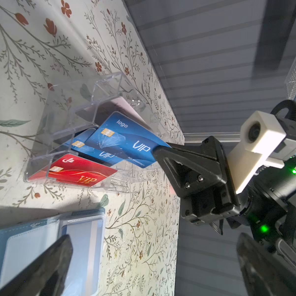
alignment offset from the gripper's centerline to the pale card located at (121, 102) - left 29 millimetres, up 53 millimetres
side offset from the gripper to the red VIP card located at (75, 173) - left 88 millimetres
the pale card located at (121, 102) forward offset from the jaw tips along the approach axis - 99 millimetres
